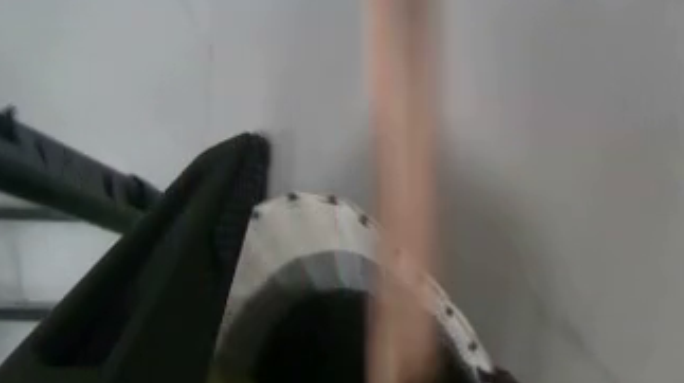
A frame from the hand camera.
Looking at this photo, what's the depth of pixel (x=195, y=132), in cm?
Looks like 109.8 cm.
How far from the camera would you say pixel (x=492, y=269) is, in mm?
Looks like 1033 mm.
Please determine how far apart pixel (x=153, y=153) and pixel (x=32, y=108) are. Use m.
My estimate is 0.192 m.
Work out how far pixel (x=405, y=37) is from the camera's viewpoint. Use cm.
Somewhere near 109.4 cm.
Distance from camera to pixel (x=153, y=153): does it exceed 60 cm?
yep
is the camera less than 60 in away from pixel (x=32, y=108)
yep
